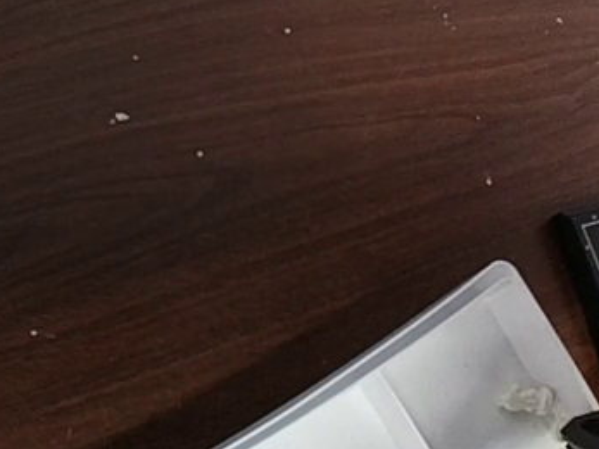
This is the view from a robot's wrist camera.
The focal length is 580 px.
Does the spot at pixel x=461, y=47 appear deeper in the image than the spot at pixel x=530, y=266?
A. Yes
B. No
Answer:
A
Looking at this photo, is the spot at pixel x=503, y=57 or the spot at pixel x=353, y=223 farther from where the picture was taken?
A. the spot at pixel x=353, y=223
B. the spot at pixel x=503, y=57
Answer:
B
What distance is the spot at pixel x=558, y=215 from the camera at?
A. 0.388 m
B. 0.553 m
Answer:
A
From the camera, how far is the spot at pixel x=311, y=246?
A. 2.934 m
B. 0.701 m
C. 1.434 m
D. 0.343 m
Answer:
D
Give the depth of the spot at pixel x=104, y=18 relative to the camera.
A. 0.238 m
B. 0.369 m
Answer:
B
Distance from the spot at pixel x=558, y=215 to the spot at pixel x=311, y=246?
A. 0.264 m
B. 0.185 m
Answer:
B
